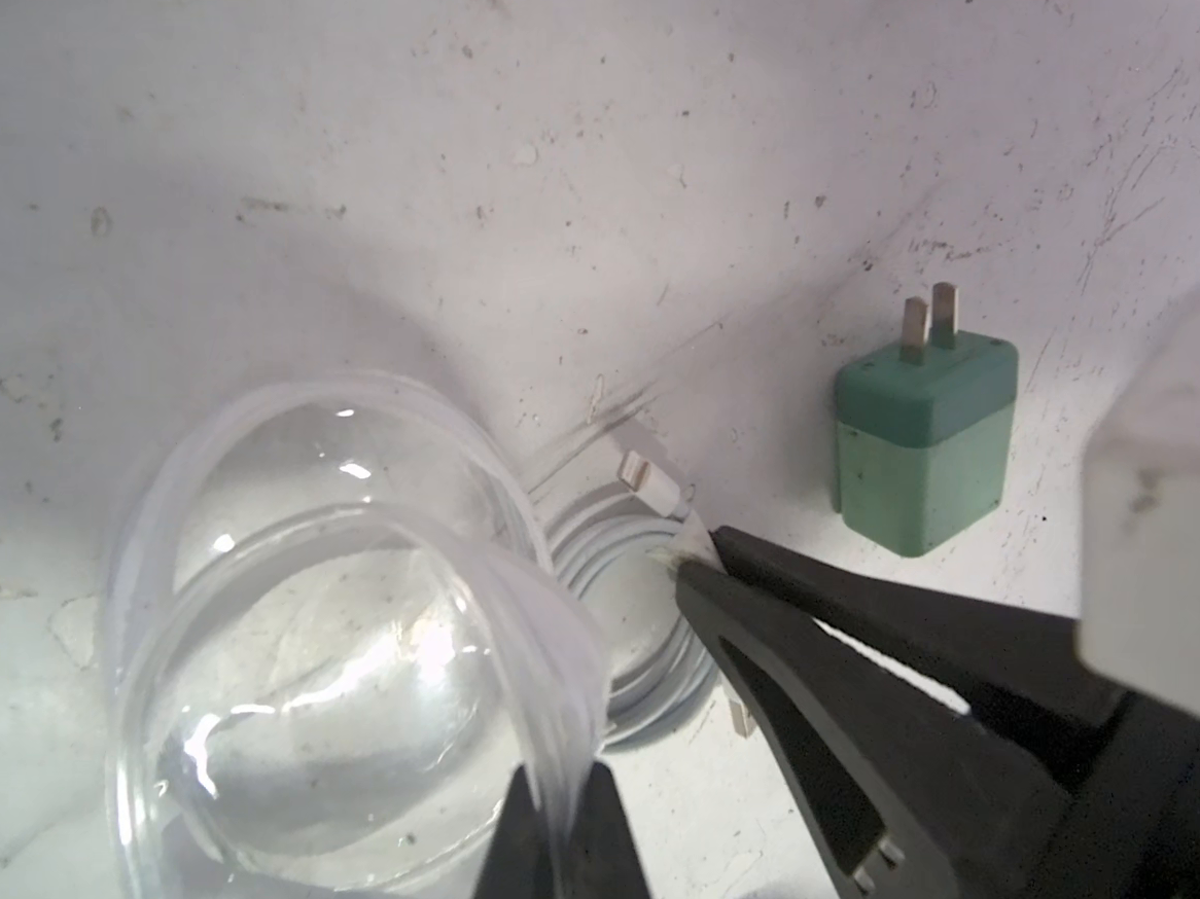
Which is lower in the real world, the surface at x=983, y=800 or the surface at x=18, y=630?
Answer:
The surface at x=18, y=630
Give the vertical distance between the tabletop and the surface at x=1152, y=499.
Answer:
About 0.101 m
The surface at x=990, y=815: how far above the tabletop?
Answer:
About 0.081 m
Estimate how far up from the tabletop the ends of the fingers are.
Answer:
About 0.057 m
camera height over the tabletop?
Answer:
About 0.124 m
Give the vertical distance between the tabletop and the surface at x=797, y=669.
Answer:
About 0.046 m
